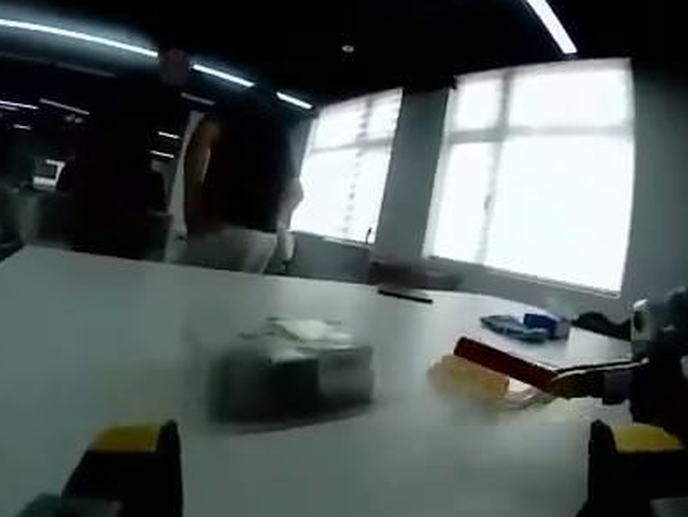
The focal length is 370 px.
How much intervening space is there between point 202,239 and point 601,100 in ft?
9.170

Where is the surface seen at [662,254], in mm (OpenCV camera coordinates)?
(1997, -11, 1699)

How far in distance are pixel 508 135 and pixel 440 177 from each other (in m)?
0.764

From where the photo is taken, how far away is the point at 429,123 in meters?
3.414

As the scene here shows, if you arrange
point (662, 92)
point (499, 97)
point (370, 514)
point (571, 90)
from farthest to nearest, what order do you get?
point (499, 97), point (571, 90), point (662, 92), point (370, 514)

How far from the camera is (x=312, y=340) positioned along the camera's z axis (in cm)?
37.7

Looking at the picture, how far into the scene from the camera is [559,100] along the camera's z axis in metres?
2.392

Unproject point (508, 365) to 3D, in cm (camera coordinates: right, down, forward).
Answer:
(18.7, 12.6, 38.6)

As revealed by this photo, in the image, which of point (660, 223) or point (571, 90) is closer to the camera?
point (660, 223)

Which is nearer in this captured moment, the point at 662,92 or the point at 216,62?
the point at 662,92

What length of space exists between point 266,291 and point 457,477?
2.512 ft

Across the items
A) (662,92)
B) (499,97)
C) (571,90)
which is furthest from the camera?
(499,97)

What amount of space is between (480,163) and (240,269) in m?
2.391

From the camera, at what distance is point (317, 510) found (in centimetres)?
19.8

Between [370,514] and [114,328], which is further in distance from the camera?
[114,328]

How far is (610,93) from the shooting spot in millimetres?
2032

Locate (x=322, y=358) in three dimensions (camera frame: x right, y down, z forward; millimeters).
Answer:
(-22, 98, 358)

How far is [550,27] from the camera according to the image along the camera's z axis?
1779 mm

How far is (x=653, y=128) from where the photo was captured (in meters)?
1.753

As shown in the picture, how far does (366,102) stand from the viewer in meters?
4.266

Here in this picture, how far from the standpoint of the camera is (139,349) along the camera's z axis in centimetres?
39.1

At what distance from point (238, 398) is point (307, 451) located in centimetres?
8.0

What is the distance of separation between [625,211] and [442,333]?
2.064 m
